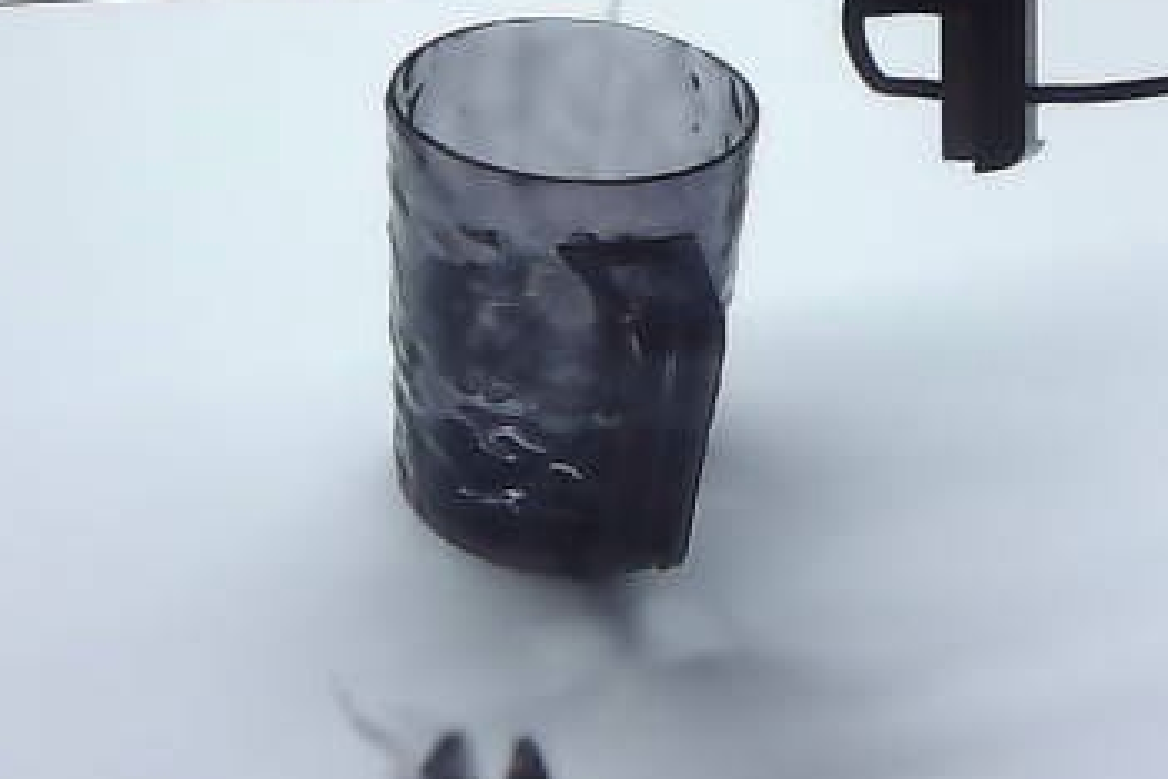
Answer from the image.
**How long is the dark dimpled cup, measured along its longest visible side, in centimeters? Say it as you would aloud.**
Twelve centimetres

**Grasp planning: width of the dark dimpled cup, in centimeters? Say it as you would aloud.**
Seven centimetres

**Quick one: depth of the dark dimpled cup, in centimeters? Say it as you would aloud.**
Thirty-five centimetres

